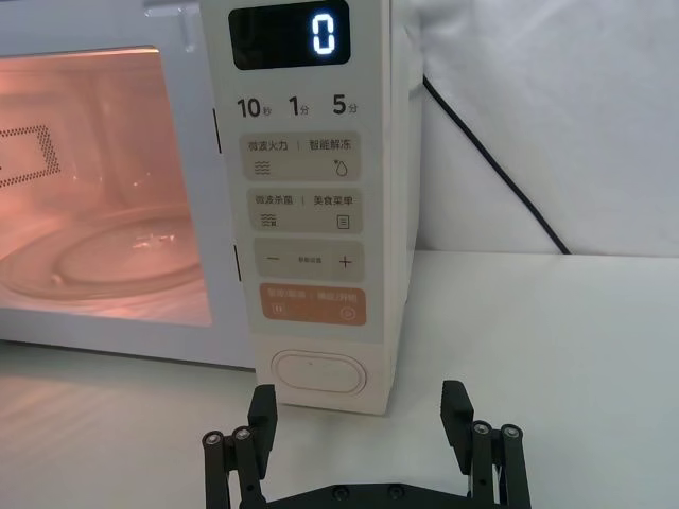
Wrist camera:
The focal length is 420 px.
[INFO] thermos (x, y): Thermos not found.
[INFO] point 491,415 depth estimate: 268 mm.
